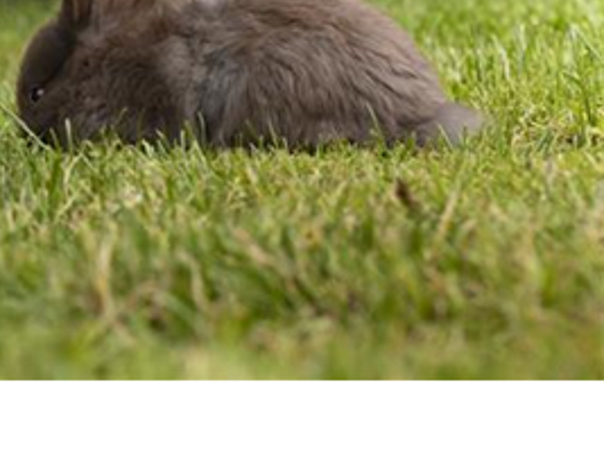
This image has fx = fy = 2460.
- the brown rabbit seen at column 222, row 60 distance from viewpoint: 5.3 feet
